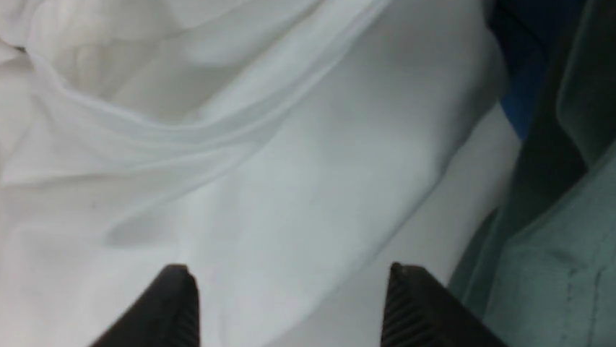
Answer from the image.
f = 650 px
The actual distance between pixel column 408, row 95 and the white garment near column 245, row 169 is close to 4.5 centimetres.
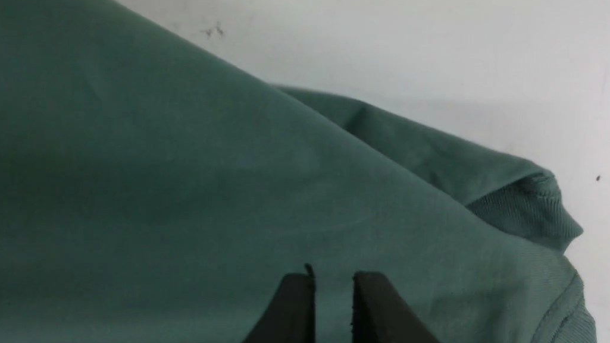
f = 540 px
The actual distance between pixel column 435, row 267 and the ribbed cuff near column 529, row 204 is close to 4.4 centimetres.
